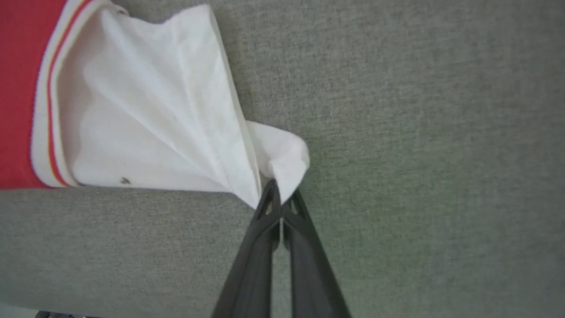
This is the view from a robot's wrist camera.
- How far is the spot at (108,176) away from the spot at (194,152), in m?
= 0.047
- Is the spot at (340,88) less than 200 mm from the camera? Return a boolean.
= True
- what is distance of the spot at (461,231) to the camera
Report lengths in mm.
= 109
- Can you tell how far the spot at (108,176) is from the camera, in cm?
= 10.9
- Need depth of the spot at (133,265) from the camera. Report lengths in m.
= 0.127
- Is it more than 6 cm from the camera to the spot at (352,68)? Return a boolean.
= True
